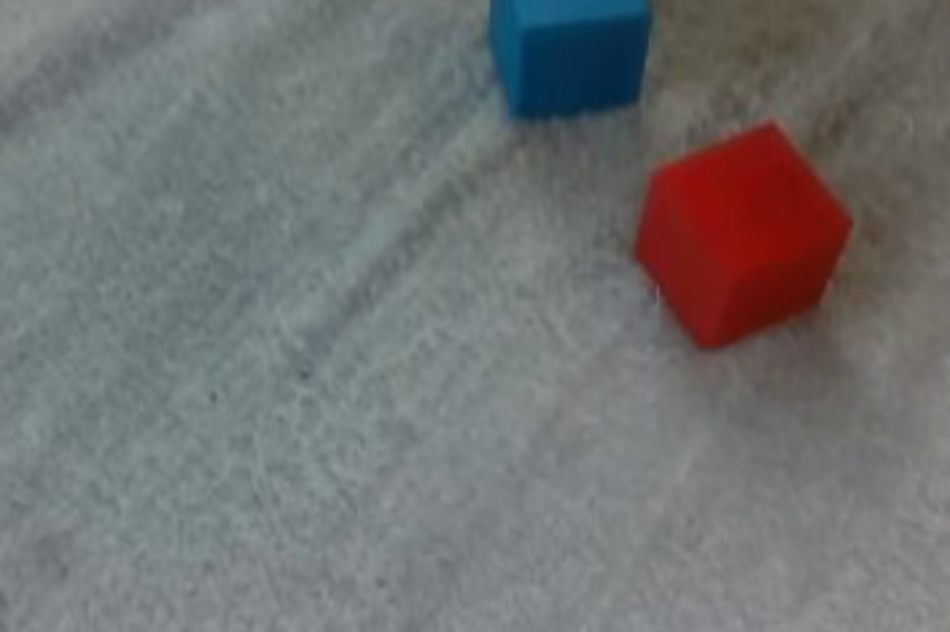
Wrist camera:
The blue cube near x=569, y=6, as compared with the red cube near x=741, y=238, is found further to the left in the image.
In image terms, the vertical direction the blue cube near x=569, y=6 must move to reach the red cube near x=741, y=238 is down.
